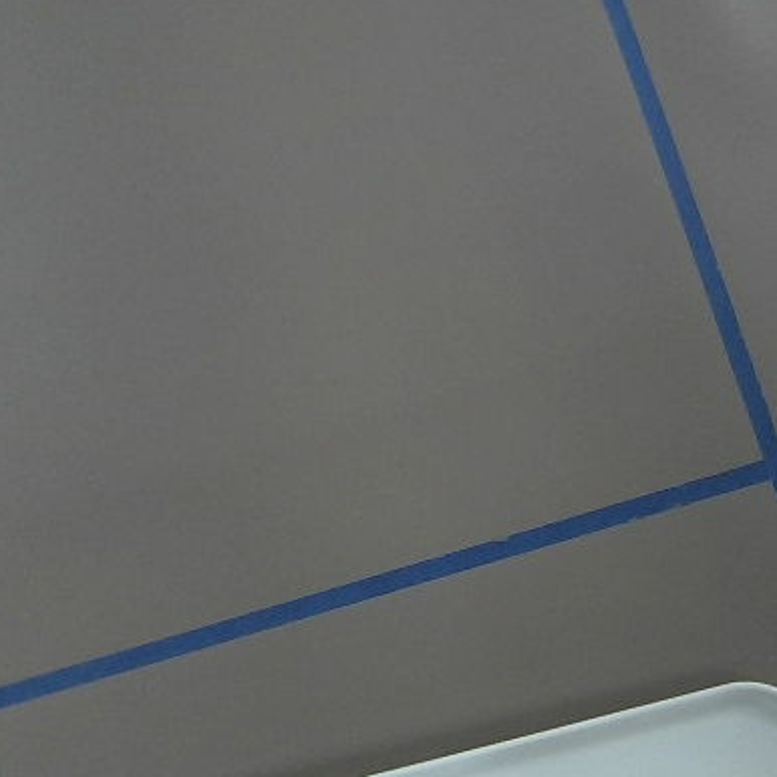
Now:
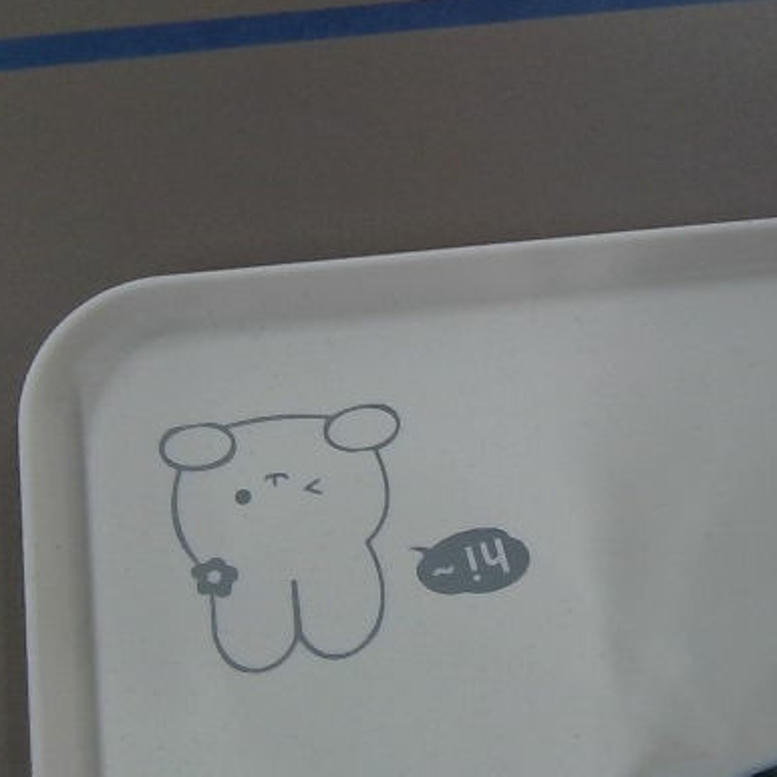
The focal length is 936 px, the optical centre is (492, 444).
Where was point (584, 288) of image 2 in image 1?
[454, 772]
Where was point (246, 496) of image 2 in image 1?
out of view
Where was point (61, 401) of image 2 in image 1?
out of view
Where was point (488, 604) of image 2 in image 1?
out of view
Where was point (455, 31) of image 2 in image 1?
[362, 604]
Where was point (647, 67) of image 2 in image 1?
[482, 609]
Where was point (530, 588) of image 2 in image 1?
out of view
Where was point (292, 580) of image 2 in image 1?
out of view
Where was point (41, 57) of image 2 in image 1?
[128, 664]
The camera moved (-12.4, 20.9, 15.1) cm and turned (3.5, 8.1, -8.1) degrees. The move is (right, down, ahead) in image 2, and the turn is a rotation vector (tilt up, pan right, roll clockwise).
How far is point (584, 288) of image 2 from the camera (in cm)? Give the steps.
Same point in image 1: (454, 772)
Lens distortion: small
Without the rotation = (454, 772) rotated by (-3.5, -8.1, 8.1) degrees = (265, 826)
Disparity in y = 826 - 288 = 538 px
Pixels from centre = 826 - 444 = 382 px
Depth = (focal length * move down - pixels from centre * move ahead) / disparity = (936 * 20.9 - 382 * 15.1) / 538 = (19562.4 - 5768.2) / 538 = 13794.2 / 538 = 25.6 cm
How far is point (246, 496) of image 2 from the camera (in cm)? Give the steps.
Same point in image 1: out of view, so can't triangulate
Estimated depth: about 23.5 cm
